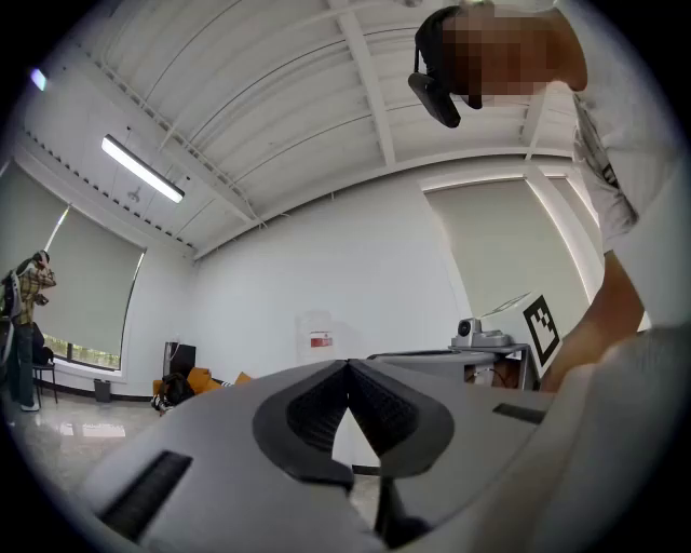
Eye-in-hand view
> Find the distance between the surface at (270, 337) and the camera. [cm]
148.7 centimeters
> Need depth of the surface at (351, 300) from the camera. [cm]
133.8 centimeters
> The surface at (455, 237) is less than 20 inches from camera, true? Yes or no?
no
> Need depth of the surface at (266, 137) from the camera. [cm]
126.3 centimeters
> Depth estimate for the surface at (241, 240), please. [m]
2.363 meters
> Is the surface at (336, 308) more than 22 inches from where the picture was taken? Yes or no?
yes
